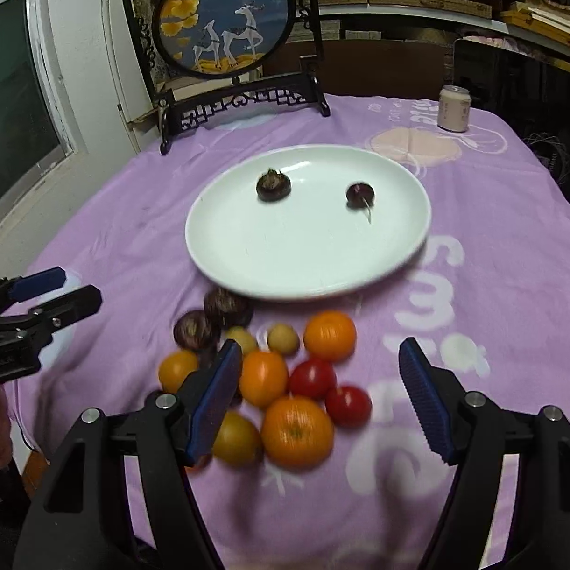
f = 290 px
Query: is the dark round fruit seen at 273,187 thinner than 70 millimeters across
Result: yes
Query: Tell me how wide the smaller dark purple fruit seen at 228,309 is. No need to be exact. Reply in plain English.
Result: Best guess: 29 millimeters.
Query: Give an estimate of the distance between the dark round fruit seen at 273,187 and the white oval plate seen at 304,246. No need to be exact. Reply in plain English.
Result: Straight line: 92 millimeters.
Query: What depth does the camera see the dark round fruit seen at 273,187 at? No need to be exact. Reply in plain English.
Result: Maybe 323 millimeters.
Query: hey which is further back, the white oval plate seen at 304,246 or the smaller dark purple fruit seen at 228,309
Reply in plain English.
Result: The white oval plate is deeper.
